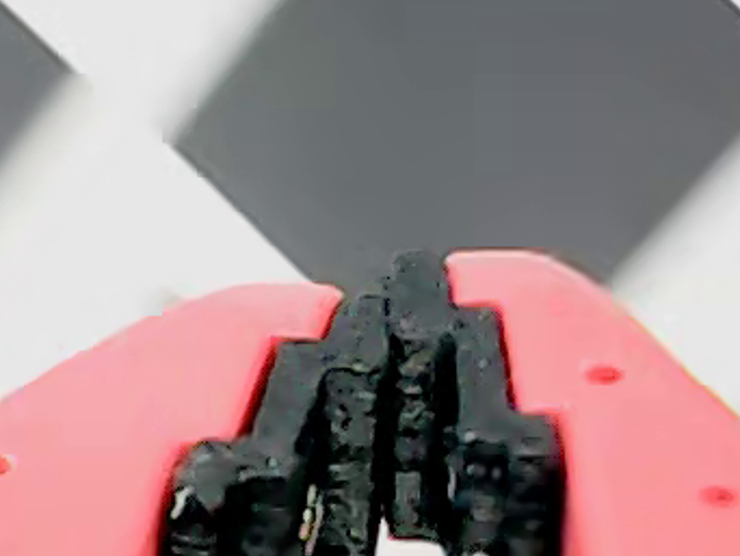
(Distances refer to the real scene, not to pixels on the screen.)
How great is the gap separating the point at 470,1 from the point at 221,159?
0.149 ft

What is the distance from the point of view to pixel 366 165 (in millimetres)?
214

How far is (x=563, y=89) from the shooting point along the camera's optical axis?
20.5 cm

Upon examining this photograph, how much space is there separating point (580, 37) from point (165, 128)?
65mm

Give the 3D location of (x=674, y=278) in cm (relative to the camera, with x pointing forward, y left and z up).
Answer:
(20.7, -4.4, 0.0)

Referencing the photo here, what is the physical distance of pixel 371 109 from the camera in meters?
0.212

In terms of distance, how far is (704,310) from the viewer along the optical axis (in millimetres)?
207

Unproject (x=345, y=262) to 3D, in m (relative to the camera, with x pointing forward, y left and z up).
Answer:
(0.217, 0.004, 0.002)

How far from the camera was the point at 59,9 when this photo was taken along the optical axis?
8.64 inches

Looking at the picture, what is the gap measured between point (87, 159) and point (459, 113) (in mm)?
60

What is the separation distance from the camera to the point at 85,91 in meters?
0.222

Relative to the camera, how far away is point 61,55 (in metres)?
0.221

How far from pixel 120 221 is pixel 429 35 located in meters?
0.058

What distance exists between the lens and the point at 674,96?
20.1 centimetres

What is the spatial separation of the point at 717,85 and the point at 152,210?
0.289 ft

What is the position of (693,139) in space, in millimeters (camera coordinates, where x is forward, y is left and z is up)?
(202, -46, 20)

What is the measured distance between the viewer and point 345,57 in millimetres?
211

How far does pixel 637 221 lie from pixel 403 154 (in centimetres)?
3.6
